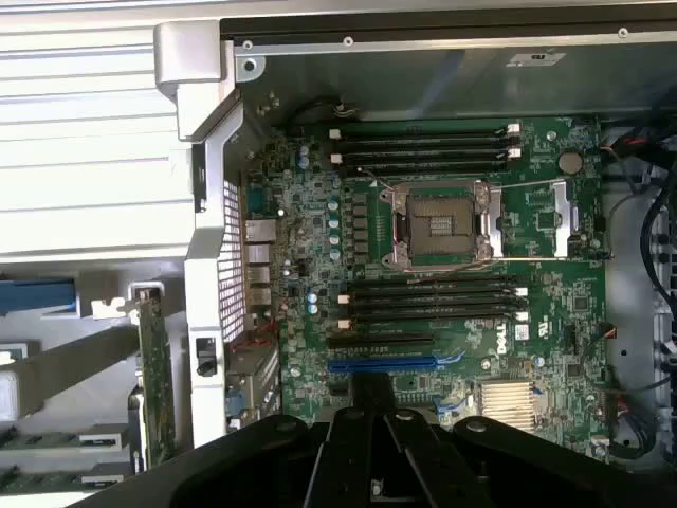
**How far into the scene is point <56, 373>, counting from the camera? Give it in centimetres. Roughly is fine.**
27 centimetres

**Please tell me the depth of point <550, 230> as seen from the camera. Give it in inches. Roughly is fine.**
14 inches

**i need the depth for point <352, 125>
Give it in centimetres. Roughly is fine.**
35 centimetres

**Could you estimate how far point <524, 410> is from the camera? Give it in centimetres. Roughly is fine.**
35 centimetres

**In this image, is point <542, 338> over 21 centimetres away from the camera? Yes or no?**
yes

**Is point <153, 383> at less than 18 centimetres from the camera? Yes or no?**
no

